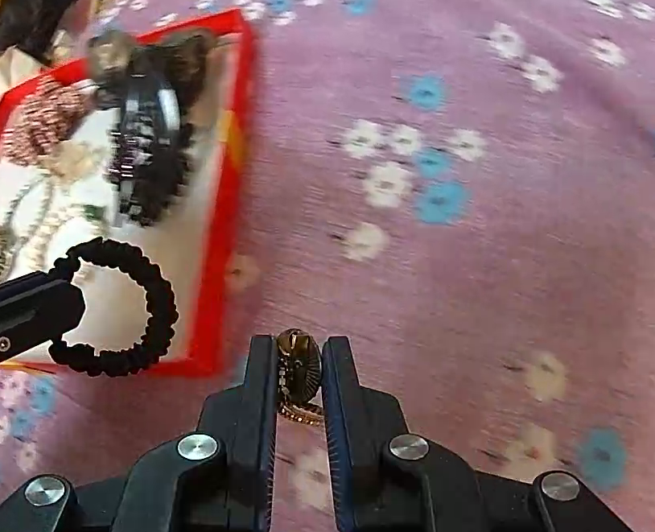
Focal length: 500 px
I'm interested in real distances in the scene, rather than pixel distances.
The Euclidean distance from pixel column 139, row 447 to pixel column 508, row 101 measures 10.8in.
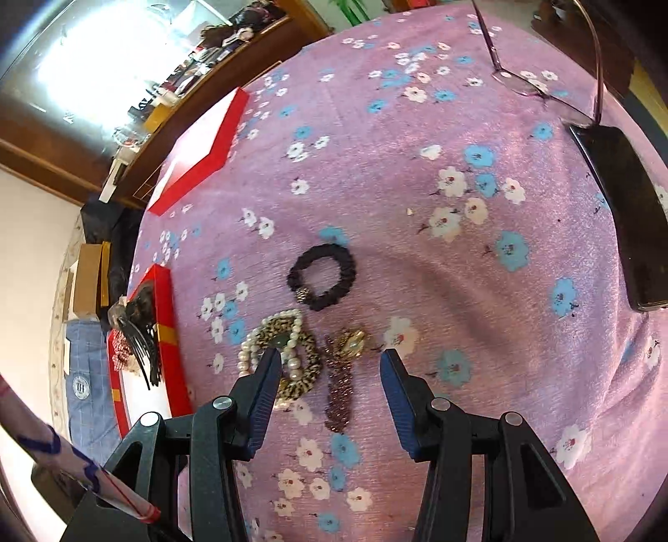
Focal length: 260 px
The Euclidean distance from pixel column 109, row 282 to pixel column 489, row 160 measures 52.6in.
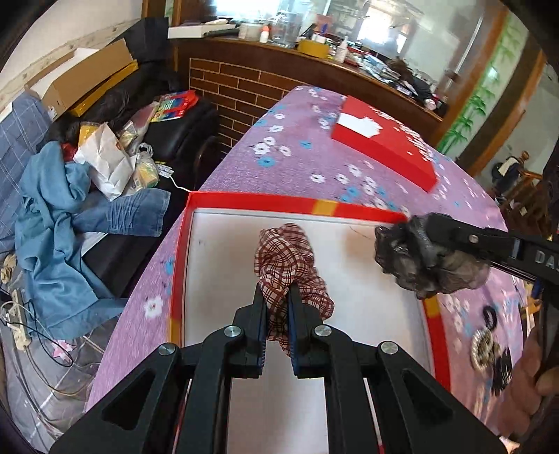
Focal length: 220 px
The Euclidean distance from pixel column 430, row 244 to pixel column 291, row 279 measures 3.9in.
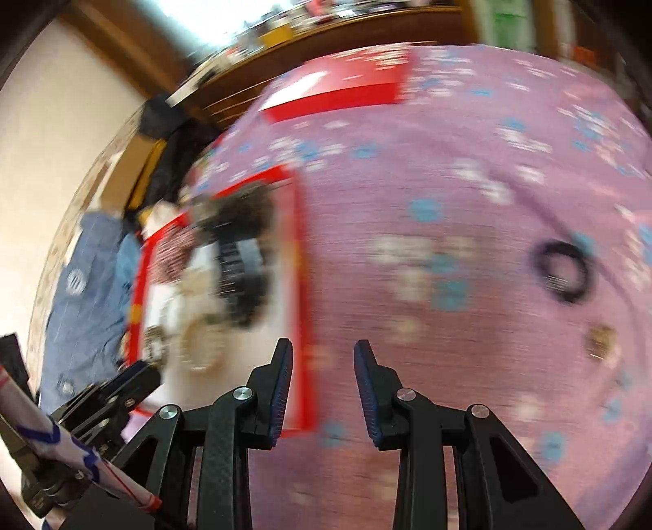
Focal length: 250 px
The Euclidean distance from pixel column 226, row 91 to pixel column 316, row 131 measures 31.2in.
